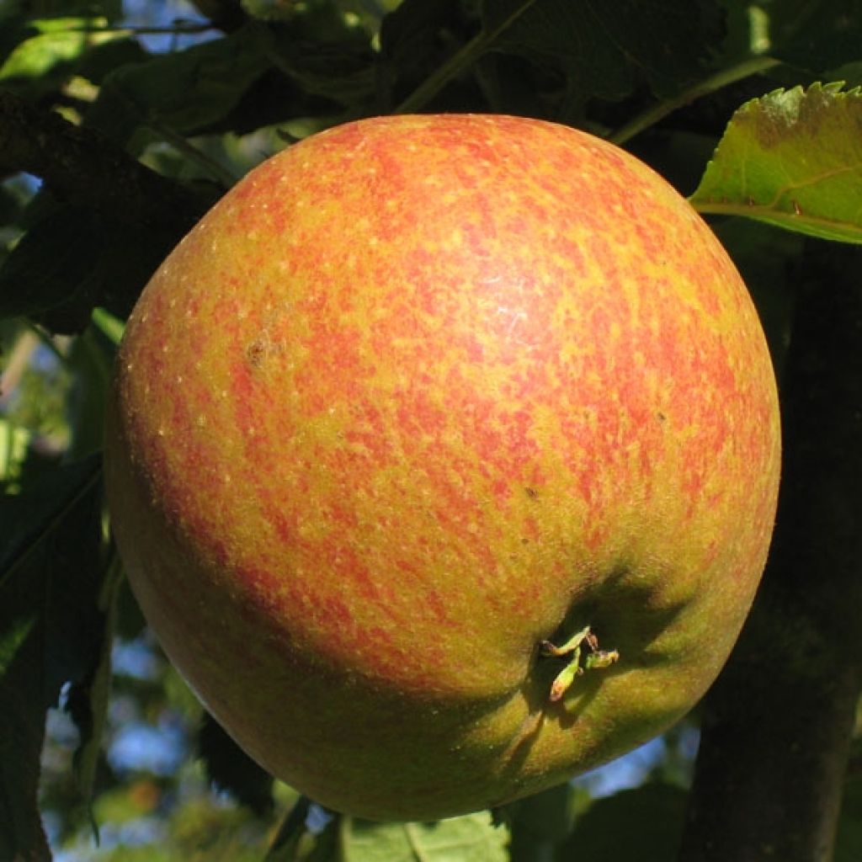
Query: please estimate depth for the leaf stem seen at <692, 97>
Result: roughly 31.1 cm
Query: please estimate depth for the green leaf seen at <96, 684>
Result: roughly 31.3 cm
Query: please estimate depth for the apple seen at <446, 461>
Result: roughly 24.2 cm
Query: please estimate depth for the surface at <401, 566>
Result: roughly 24.3 cm
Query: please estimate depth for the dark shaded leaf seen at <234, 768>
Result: roughly 34.3 cm
